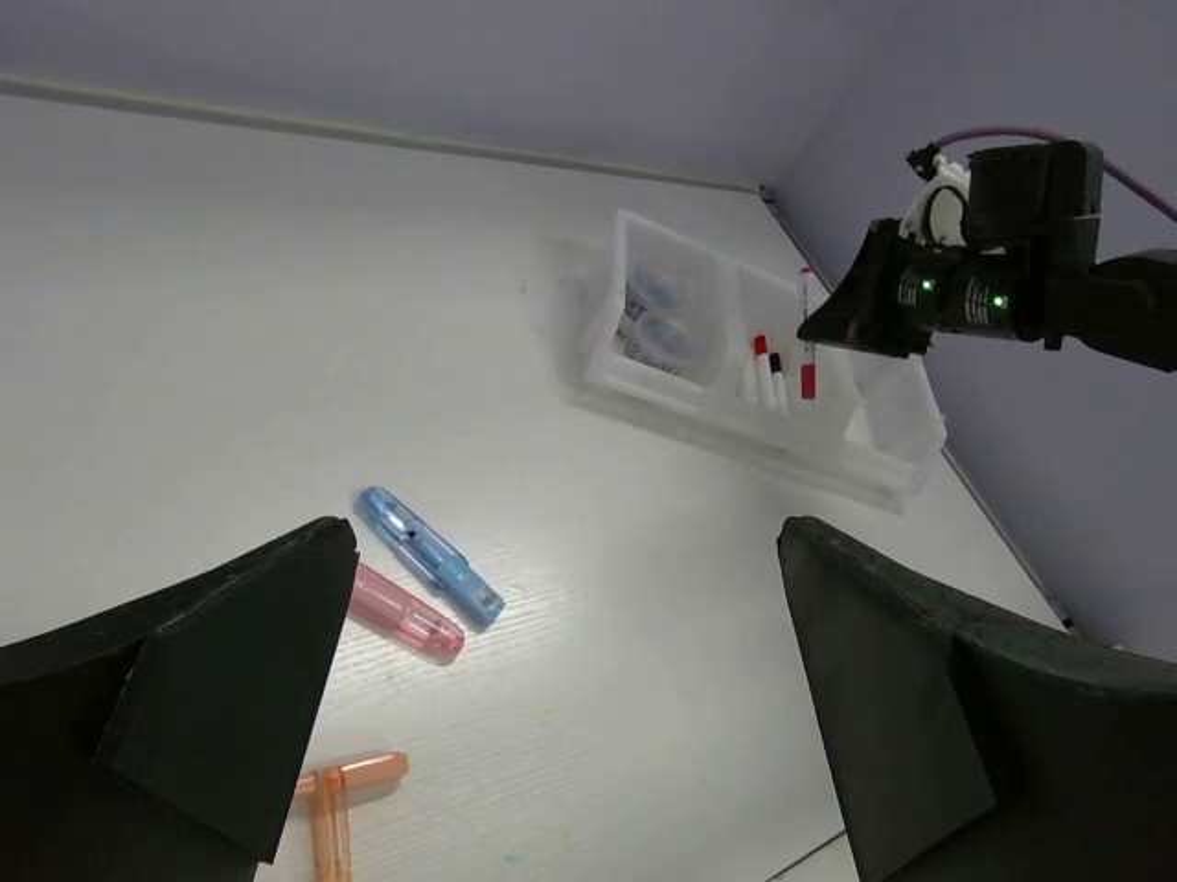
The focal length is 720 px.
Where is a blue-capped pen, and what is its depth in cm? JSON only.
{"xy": [407, 533], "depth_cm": 46.1}
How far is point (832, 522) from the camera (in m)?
0.661
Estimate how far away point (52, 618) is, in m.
0.359
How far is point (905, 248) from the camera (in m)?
0.524
